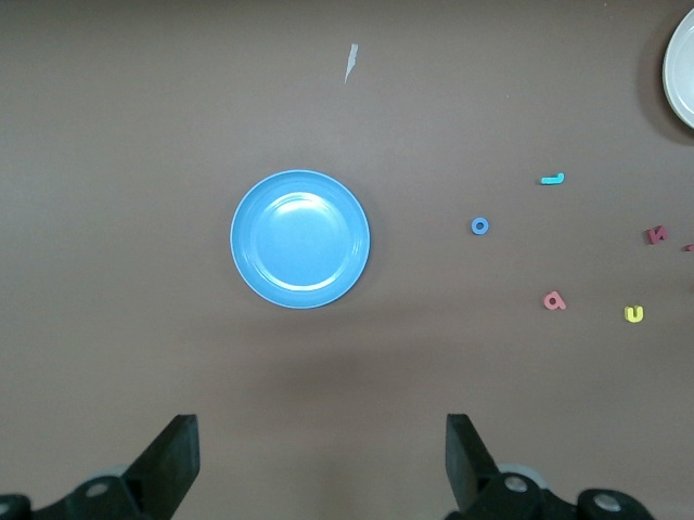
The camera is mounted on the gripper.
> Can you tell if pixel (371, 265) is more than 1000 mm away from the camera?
No
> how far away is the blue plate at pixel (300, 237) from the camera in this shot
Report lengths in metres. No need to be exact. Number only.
0.61
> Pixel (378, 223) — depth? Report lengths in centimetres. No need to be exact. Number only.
62
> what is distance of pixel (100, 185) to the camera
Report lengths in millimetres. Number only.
610
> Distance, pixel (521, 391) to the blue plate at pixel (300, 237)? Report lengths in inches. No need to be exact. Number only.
16
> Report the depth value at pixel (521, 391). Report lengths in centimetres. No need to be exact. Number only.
65
